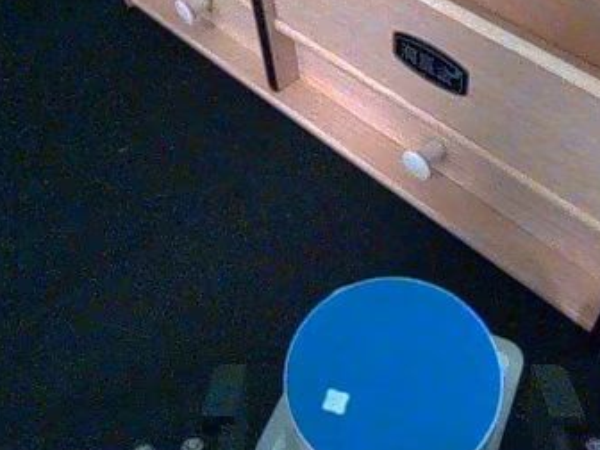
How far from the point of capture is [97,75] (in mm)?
331

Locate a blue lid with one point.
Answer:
(391, 384)

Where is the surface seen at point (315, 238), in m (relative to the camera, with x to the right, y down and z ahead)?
(0.006, 0.005, 0.265)

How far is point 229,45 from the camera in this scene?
32.2 cm

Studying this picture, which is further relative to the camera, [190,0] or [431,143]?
[190,0]

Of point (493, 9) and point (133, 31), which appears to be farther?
point (133, 31)

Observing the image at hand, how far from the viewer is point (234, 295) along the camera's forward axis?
0.256 m

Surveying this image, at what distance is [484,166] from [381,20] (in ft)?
0.200

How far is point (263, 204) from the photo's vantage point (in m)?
0.277

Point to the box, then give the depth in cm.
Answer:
(540, 77), 18.2 cm

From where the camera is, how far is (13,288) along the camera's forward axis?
10.59 inches

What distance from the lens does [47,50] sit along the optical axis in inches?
13.59

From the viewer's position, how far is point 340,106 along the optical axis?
0.956 feet

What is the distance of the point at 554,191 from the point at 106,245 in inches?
6.51

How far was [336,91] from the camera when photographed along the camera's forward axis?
285 millimetres

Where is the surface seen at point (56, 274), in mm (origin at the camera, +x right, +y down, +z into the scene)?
(-90, 18, 270)

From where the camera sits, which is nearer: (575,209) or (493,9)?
(575,209)

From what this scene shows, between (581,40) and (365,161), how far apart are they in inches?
3.63

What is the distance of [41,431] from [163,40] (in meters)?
0.187
